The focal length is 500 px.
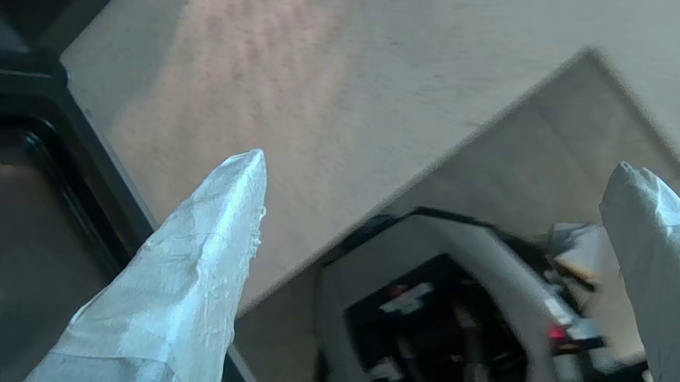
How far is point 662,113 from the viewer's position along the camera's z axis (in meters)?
0.325

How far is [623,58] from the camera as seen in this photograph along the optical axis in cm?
32.7

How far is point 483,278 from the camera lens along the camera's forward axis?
98.7cm

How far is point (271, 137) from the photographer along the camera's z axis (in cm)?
40.1

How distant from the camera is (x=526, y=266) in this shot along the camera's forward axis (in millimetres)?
974

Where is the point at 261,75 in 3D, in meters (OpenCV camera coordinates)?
(-0.060, -0.090, 0.398)

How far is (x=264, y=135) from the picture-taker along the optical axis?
0.403m

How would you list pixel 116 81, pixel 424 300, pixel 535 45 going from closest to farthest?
pixel 535 45, pixel 116 81, pixel 424 300

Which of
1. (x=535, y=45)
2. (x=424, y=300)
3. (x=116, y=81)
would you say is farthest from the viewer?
(x=424, y=300)

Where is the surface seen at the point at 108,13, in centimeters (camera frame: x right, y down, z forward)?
(-18.7, -14.4, 42.5)

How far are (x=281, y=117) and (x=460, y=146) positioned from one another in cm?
14.1

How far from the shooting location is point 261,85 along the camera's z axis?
399mm

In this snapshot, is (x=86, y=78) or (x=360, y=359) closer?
(x=86, y=78)

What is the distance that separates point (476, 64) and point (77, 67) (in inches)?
12.97

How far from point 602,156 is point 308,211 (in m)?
0.227

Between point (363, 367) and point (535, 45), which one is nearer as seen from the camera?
point (535, 45)

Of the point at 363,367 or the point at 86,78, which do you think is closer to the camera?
the point at 86,78

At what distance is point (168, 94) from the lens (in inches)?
16.60

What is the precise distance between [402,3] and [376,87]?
63mm

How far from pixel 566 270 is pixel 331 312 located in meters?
0.512

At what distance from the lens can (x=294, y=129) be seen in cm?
39.6

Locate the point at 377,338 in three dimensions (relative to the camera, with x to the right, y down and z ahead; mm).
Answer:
(82, 325, 1086)

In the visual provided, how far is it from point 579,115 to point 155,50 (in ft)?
1.098
